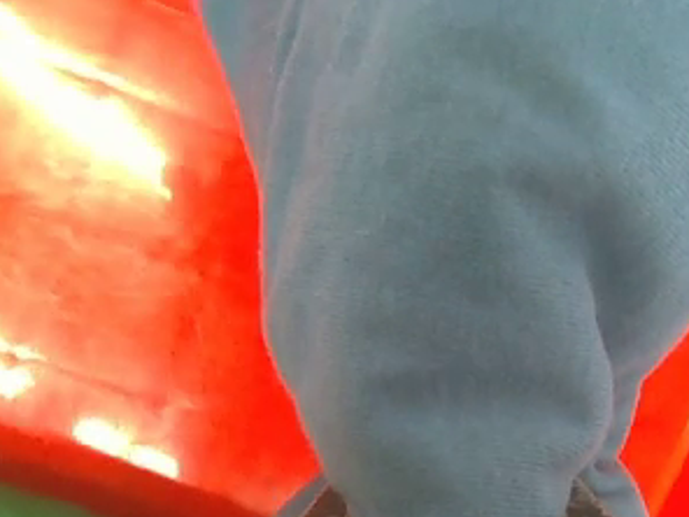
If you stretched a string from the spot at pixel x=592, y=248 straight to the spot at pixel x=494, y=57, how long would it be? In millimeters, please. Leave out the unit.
25
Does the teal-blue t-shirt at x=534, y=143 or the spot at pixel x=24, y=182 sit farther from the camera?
spot at pixel x=24, y=182
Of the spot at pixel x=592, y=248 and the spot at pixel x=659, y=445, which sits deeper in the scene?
spot at pixel x=659, y=445
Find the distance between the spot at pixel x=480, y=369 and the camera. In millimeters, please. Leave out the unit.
101
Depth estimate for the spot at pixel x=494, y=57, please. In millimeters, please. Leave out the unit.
106
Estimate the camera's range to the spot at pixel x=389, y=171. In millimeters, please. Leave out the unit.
106
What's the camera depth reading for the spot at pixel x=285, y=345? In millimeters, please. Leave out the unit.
115
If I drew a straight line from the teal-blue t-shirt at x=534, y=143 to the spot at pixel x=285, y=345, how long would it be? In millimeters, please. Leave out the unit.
40
